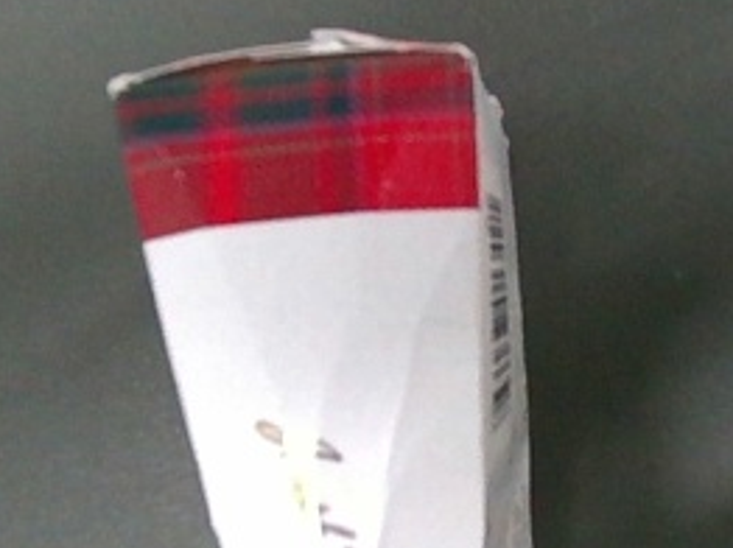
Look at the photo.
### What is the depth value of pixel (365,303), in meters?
Looks like 0.112 m.

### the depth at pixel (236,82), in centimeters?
Maybe 11.3 cm.

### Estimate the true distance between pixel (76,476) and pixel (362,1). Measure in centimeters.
Around 11.5 cm, point to point.

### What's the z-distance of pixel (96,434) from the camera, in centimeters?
The depth is 23.9 cm.

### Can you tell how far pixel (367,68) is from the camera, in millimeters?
Estimated at 111 mm.

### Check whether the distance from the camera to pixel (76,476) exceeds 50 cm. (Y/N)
N

